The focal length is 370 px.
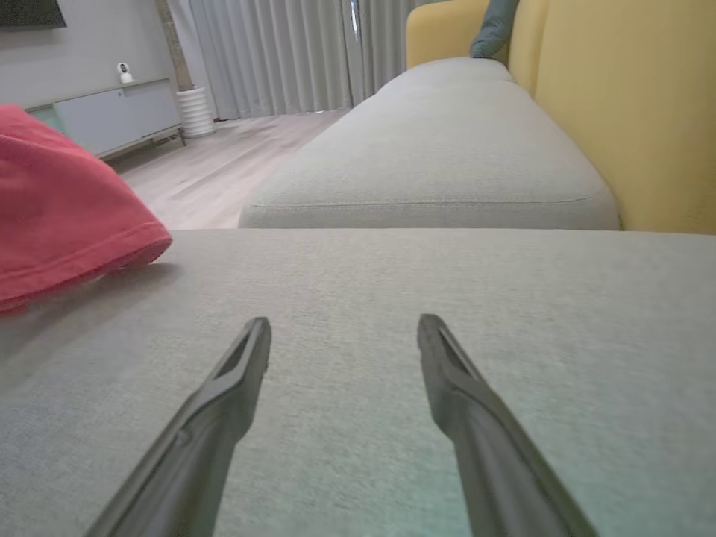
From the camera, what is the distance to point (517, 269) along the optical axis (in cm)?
25.4

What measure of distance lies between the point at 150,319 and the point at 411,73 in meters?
1.97

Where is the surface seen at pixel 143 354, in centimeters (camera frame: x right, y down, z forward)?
(-12.9, 5.2, 21.1)

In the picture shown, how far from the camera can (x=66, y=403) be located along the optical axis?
0.18 metres

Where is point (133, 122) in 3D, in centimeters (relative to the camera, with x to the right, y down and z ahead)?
(-152.0, -98.7, 246.6)

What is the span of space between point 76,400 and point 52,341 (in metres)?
0.08

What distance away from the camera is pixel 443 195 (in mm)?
508

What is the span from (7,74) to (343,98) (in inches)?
98.05

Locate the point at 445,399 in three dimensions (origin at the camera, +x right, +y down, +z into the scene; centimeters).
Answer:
(1.9, 2.9, 8.0)

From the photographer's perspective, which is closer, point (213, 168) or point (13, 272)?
point (13, 272)

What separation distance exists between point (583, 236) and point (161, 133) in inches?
121.90

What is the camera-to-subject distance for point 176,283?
286 millimetres

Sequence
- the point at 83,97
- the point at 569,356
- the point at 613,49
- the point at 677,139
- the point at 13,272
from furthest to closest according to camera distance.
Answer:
the point at 83,97, the point at 613,49, the point at 677,139, the point at 13,272, the point at 569,356

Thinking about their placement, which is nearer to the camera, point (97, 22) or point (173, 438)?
point (173, 438)

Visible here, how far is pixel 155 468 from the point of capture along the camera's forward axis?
0.06 metres

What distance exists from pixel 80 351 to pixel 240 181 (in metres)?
1.80

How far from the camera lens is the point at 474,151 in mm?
574

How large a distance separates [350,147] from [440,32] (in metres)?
2.15

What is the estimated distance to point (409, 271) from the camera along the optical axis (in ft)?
0.87

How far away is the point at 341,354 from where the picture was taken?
0.634 feet

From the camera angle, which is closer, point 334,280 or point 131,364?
point 131,364

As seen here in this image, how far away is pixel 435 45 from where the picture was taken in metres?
2.40

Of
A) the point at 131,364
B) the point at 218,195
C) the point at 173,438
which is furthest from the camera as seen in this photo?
the point at 218,195
